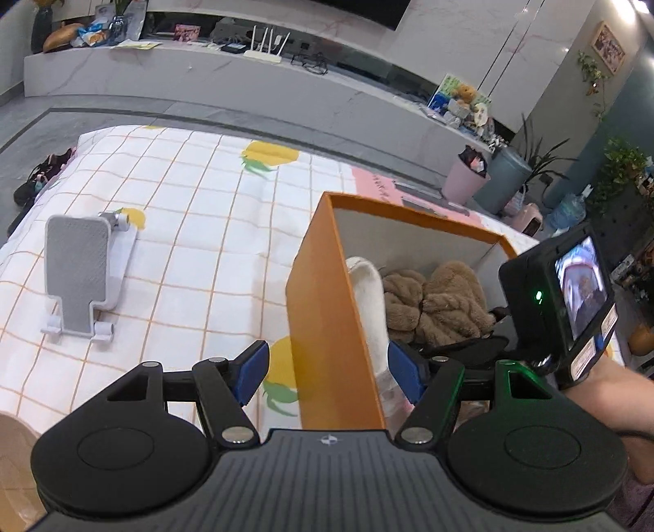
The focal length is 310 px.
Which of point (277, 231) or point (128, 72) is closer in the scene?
point (277, 231)

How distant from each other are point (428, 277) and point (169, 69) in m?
1.60

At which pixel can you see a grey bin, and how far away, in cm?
[507, 176], 152.8 cm

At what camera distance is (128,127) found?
36.7 cm

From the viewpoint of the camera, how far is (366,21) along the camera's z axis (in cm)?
123.1

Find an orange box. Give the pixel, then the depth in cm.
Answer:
(327,311), 19.0 cm

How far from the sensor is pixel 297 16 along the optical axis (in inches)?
47.09

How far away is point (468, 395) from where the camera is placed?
0.09 metres

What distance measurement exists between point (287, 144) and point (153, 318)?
4.154ft

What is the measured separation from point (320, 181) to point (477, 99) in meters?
1.78

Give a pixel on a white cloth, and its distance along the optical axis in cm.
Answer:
[370,295], 21.7 cm

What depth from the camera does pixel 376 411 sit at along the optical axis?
0.13 metres

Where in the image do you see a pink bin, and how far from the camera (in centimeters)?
[466, 176], 138.6 centimeters

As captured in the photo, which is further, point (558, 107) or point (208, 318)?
point (558, 107)

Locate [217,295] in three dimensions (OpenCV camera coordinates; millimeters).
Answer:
(-99, 18, 261)

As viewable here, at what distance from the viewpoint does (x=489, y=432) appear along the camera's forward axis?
5.6cm

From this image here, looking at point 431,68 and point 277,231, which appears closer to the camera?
point 277,231

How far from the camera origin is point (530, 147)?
1.78 meters

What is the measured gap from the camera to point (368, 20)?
4.029 feet

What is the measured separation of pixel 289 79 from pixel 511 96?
147.5 centimetres

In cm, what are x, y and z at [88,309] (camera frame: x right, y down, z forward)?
(-18.8, 2.7, 18.6)

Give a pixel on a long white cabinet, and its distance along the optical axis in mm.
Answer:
[229,70], 1200 mm
